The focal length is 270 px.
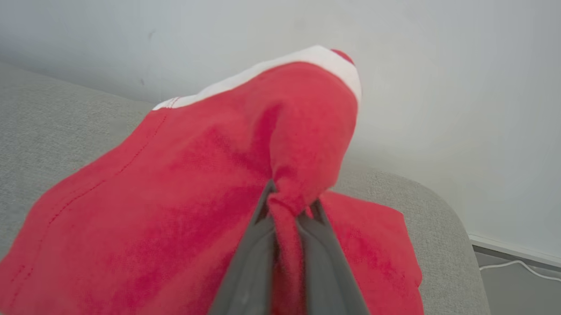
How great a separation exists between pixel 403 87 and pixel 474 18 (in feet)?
0.375

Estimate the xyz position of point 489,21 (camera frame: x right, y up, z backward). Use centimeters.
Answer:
(23.5, 15.3, -27.3)

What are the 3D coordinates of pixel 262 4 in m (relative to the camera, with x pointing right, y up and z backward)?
(-0.021, 0.177, -0.301)

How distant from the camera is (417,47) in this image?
31.3 cm

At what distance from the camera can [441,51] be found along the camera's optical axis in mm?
311

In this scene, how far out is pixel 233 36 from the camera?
34.4cm

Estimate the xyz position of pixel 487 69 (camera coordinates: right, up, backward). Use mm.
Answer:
(268, 114, -318)

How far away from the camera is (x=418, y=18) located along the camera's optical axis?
28.5 cm

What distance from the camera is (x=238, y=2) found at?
1.002 ft

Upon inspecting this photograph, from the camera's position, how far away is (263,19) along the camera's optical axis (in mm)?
316

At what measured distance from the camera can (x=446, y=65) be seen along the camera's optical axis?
324mm

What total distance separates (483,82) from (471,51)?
0.191ft

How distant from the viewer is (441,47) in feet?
1.007

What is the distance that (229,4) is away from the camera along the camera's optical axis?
1.013 feet

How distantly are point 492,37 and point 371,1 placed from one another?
152 millimetres
